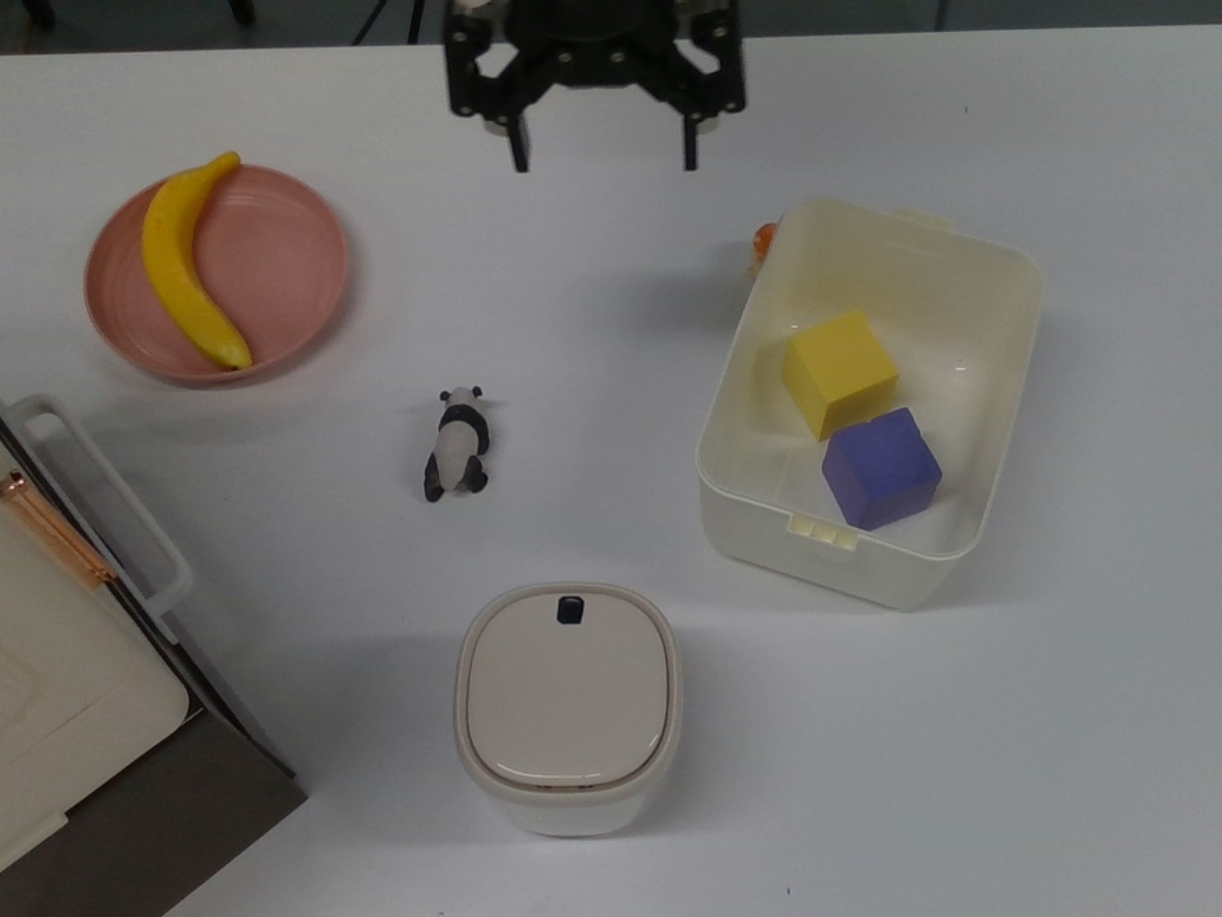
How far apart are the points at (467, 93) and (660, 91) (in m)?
0.098
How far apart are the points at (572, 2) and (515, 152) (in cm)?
13.1
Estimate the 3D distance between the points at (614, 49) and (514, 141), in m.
0.089
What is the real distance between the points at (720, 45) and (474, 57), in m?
0.120
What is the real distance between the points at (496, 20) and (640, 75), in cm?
7.3
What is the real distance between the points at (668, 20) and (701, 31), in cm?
2.0
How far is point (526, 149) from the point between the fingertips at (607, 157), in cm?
4.4
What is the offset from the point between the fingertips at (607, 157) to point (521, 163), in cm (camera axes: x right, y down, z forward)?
-4.6, 0.6, -1.1
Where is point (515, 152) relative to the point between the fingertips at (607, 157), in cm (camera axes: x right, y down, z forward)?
-4.8, 0.2, -1.8
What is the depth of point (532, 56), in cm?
60.5
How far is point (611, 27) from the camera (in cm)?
55.8
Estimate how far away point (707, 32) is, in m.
0.599
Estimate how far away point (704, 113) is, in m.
0.636
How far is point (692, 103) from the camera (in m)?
0.630
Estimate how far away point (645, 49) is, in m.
0.599
